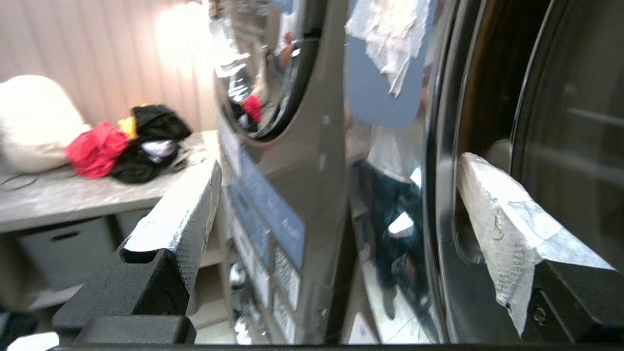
- Camera distance of the white bag seen at (x=34, y=122)?
- about 1.093 metres
- Camera distance of the spot at pixel (x=172, y=57)?
- about 1.428 metres
- Camera distance of the spot at pixel (x=41, y=133)?
- about 1.099 metres
